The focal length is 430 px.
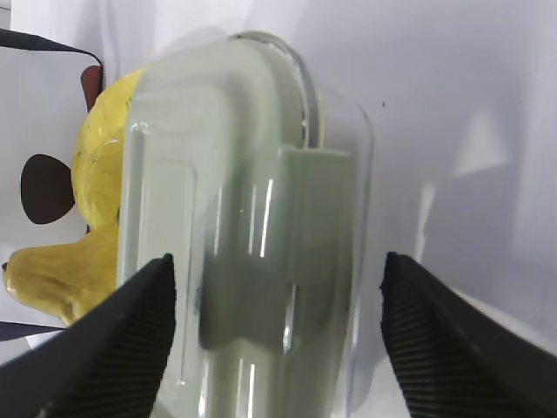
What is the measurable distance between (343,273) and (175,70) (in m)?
0.088

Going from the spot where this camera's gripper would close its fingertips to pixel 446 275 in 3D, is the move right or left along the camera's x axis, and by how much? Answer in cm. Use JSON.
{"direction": "right", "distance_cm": 5.3}

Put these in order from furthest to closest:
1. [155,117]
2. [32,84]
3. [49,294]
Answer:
[32,84], [49,294], [155,117]

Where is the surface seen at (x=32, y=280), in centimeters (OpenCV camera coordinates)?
(-12.7, 4.5, 22.1)

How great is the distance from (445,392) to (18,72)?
376mm

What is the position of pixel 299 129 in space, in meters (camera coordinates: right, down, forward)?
(0.005, -0.015, 0.103)

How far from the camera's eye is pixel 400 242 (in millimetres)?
146

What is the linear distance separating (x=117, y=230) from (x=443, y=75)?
0.200m

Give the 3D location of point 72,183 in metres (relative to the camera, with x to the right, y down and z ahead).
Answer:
(-0.157, -0.007, 0.326)

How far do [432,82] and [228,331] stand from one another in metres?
0.099

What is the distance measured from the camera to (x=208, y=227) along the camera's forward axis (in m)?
0.117

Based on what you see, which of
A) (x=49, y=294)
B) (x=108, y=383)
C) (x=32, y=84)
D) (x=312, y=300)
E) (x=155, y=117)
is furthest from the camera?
(x=32, y=84)

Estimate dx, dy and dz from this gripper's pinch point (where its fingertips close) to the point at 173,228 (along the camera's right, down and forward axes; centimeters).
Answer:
(-3.3, -1.4, 1.6)

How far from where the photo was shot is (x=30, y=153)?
1.093 feet

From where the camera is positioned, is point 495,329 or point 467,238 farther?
point 467,238

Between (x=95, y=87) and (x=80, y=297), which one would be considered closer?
(x=80, y=297)

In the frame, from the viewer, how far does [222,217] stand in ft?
0.366

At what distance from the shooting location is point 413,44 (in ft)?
0.472

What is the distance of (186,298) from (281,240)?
41mm

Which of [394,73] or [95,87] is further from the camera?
[95,87]

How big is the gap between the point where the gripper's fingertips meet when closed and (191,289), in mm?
25

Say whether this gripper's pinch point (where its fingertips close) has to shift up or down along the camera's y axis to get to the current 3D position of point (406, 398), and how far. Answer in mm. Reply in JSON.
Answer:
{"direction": "down", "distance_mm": 24}

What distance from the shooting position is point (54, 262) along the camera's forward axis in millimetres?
228

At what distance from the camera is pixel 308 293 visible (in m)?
0.105

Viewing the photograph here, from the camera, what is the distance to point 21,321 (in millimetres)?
352

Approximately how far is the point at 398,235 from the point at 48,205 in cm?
29.5

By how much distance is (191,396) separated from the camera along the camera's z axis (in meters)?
0.123
